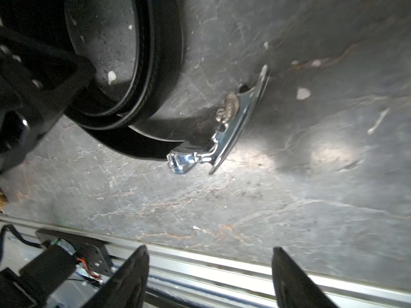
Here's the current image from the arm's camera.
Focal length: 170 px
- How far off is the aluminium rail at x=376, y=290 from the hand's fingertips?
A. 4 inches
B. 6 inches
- B.
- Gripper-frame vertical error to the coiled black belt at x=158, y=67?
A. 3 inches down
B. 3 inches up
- B.
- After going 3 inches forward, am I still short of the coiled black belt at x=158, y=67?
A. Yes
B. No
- B.
